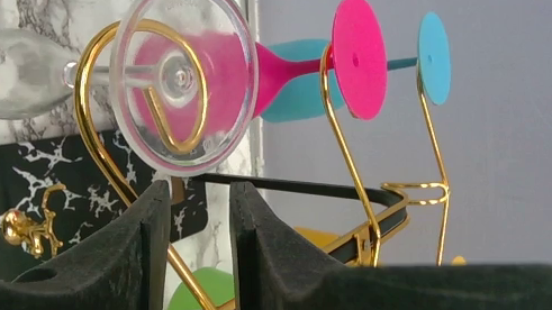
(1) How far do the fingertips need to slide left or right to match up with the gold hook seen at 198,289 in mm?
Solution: 2mm left
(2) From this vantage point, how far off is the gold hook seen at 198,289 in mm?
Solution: ~164mm
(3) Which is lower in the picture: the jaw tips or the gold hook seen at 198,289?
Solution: the gold hook seen at 198,289
